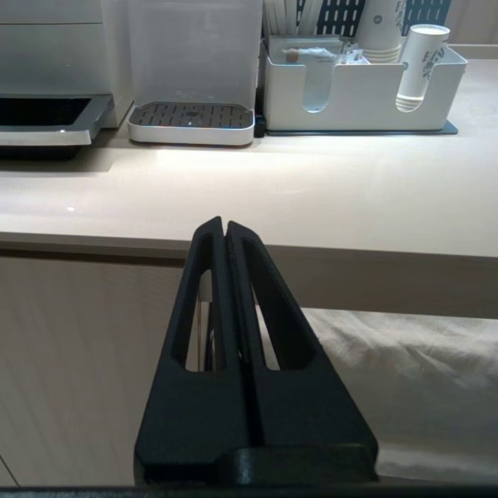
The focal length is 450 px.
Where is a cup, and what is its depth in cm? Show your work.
Pixel: (380, 26)
Endpoints: (357, 27), (400, 33)
Size in the image = √((400 − 357)² + (33 − 27)²) = 43 px
Real size ≈ 6.4 cm
Distance from the camera = focal length × real size ÷ size in the image = 450 × 6.4 ÷ 43 = 67.0 cm
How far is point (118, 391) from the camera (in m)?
0.699
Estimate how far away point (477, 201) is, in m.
0.549
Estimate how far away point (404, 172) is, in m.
0.604
